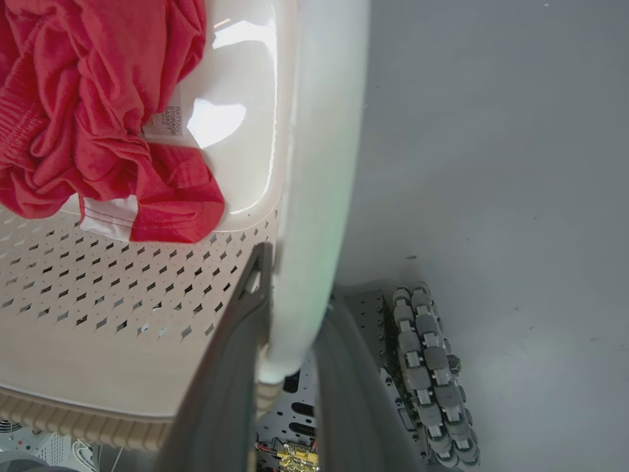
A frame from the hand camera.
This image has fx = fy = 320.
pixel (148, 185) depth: 0.212 m.
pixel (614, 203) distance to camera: 0.375 m.
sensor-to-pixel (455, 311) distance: 0.452 m.
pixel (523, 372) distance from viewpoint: 0.474 m.
